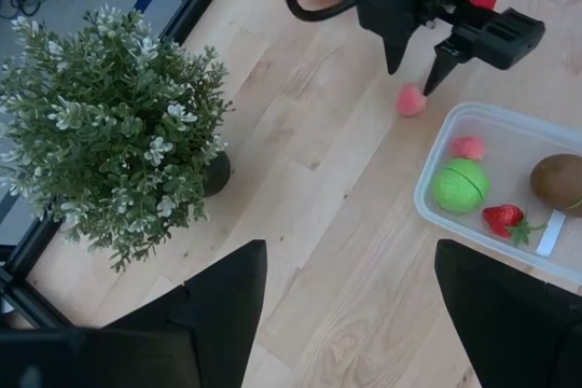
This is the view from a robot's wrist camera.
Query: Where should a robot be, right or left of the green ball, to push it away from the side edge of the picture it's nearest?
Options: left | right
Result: right
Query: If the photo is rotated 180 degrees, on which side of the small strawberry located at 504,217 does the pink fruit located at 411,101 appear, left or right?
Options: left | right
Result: right
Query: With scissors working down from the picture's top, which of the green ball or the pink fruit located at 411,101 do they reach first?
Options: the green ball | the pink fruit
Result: the pink fruit
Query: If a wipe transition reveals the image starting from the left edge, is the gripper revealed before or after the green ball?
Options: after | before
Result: before
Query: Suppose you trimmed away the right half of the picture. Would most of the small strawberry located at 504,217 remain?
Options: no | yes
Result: no
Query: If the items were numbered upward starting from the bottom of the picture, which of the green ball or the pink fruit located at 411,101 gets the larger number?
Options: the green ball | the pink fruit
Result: the pink fruit
